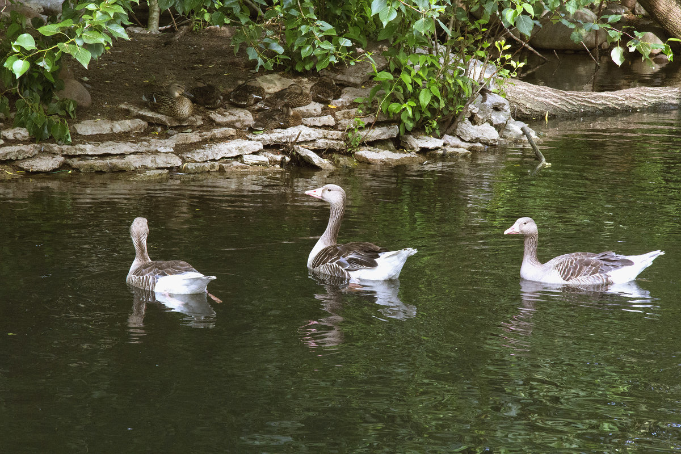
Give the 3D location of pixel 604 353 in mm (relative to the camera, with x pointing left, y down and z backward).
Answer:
(-2186, 1052, -5797)

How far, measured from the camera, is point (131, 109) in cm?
1484

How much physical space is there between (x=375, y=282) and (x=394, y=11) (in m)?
2.92

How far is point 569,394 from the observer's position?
17.0 feet

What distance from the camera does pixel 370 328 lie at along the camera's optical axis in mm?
6418

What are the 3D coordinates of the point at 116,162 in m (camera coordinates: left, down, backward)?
(4.30, -1.24, -13.41)

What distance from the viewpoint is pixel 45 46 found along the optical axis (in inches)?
470

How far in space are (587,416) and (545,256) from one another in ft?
12.9

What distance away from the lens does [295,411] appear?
4934 millimetres

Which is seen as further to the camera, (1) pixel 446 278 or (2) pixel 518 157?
(2) pixel 518 157

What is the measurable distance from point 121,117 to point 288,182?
4.06 metres

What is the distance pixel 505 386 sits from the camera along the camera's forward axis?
5.29 m

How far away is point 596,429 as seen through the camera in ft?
15.4

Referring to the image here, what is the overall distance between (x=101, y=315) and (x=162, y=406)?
6.52 feet

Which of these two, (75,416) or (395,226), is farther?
(395,226)

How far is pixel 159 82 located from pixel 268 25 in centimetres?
384

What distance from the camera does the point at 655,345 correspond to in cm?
591

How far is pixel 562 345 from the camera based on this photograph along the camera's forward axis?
5.98 m

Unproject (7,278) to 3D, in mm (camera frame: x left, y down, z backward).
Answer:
(3545, 547, -7445)

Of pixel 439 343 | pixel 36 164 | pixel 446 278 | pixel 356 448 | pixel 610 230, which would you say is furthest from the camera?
pixel 36 164

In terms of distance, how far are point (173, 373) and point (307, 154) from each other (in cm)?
955

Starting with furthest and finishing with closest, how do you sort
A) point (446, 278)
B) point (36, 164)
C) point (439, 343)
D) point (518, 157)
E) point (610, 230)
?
point (518, 157), point (36, 164), point (610, 230), point (446, 278), point (439, 343)

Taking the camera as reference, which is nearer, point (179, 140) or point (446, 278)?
point (446, 278)
